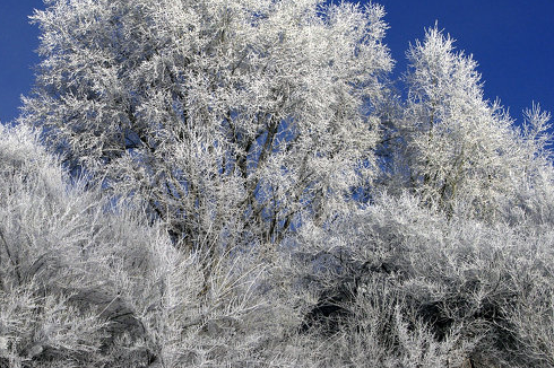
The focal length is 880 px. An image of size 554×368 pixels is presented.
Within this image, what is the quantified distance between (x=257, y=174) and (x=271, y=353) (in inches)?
393

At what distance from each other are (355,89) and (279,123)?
5391mm

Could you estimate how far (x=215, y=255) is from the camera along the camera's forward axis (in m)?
20.8

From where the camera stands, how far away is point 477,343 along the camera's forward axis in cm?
2257

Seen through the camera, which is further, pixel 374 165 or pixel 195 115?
pixel 374 165

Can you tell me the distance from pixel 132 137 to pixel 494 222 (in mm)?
11750

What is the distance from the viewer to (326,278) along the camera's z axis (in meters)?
25.8

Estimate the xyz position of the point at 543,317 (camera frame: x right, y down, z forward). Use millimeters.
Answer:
(6182, 3182, 21610)

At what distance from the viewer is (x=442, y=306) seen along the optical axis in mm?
23573

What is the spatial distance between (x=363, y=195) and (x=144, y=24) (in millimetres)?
9833

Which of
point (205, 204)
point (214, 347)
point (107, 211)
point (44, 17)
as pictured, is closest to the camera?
point (214, 347)

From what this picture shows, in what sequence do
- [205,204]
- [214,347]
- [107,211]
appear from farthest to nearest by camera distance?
[205,204] → [107,211] → [214,347]

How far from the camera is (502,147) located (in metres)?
35.2

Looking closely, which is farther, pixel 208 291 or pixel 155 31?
pixel 155 31

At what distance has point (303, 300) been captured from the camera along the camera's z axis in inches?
899

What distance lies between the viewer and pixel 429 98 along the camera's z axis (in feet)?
113

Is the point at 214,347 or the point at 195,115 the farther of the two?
the point at 195,115

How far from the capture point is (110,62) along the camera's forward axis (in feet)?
93.7

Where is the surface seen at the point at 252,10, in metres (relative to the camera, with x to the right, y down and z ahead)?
(-0.87, -5.76, 30.24)

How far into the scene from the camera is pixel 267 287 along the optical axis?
2142cm

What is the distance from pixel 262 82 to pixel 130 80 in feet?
13.7

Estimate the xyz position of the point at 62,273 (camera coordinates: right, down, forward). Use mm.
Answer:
(-3982, 1657, 16021)

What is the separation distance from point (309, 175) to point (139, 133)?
219 inches
